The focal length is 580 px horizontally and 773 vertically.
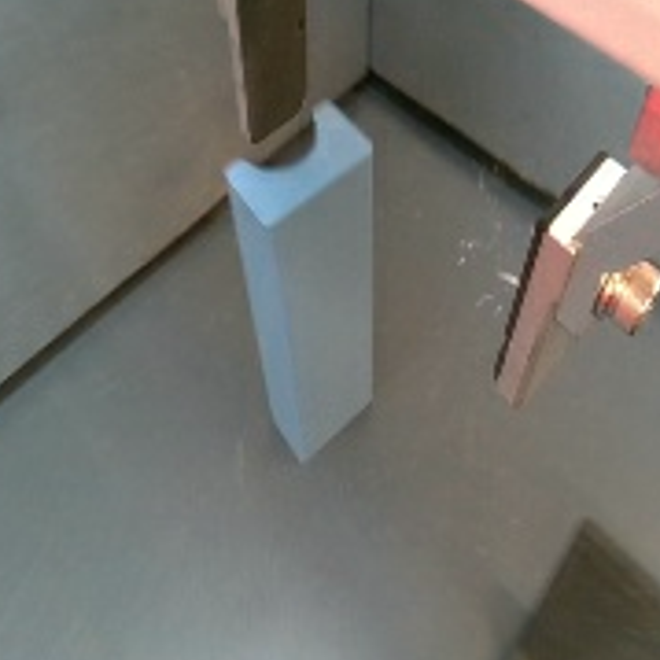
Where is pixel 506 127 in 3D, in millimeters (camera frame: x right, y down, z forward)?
(93, -79, 299)

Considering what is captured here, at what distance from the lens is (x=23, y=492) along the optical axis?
0.236m

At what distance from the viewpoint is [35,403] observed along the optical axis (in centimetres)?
25.6

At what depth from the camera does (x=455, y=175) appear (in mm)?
311

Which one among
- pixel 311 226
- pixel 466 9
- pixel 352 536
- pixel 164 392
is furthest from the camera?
pixel 466 9

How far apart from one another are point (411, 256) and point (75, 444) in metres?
0.165

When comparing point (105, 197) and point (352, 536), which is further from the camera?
point (105, 197)

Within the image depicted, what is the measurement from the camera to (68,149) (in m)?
0.265

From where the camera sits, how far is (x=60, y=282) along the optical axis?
0.264 metres

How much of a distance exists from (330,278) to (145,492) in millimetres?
107

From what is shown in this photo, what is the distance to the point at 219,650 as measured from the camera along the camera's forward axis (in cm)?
20.2

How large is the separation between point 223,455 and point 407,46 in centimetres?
20.7

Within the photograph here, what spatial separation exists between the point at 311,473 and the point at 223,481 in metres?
0.036

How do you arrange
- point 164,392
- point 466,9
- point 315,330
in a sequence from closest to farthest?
point 315,330 → point 164,392 → point 466,9

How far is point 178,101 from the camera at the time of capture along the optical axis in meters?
0.289

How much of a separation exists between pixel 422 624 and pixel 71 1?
250 mm

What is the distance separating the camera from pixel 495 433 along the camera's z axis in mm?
236

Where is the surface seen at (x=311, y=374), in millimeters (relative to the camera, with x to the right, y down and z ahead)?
(-6, 12, 205)

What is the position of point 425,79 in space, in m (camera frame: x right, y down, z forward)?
(0.055, -0.107, 0.327)

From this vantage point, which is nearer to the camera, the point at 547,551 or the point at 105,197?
the point at 547,551

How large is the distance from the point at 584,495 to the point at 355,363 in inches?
3.83

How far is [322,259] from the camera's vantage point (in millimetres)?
179

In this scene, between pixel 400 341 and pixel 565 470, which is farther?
pixel 400 341
